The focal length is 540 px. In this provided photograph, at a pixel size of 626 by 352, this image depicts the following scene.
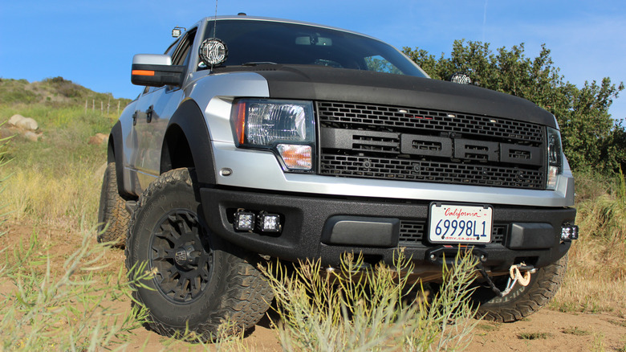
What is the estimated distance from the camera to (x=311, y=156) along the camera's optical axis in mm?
2609

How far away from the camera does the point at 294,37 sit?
419 cm

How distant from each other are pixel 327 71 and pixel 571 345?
2.11 meters

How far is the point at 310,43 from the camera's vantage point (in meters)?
4.21

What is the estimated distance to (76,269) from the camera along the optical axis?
1629 millimetres

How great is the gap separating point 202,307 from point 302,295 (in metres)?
0.93

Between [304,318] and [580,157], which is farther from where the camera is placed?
[580,157]

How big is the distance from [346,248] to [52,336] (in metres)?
1.33

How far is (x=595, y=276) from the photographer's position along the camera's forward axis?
5.40 meters

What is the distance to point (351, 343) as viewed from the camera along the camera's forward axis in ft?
5.14

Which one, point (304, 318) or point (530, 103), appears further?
point (530, 103)

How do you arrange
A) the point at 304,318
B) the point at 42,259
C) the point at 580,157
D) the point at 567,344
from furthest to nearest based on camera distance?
the point at 580,157 > the point at 567,344 > the point at 304,318 > the point at 42,259

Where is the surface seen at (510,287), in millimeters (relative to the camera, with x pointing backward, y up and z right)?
(-3117, -646, 1144)

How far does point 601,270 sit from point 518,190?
3417 millimetres

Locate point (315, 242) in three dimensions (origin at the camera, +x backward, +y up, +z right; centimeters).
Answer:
(-251, -31, 1)

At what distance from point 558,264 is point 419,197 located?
152 cm

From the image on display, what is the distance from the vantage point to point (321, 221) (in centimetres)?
250

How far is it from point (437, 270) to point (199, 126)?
144 cm

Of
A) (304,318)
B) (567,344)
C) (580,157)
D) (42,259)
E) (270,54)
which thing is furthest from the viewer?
(580,157)

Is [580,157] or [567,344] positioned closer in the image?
[567,344]

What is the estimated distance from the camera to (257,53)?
3.85 m

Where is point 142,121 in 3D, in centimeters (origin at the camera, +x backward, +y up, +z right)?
(-480, 49, -153)

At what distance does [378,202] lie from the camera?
8.47 ft
